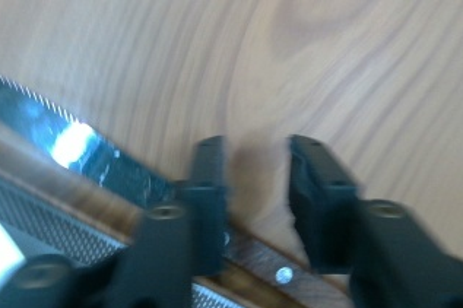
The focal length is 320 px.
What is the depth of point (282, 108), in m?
0.125
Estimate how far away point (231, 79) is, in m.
0.122
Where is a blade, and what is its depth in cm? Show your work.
Pixel: (76, 148)
Edges: (38, 146), (63, 109)
Size in pixels = √((63 − 38)² + (146 − 109)²) = 45 px
Physical size ≈ 1.6 cm
Depth = focal length × physical size ÷ size in pixels = 320 × 1.6 ÷ 45 = 11.4 cm
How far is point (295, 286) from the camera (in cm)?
13.0
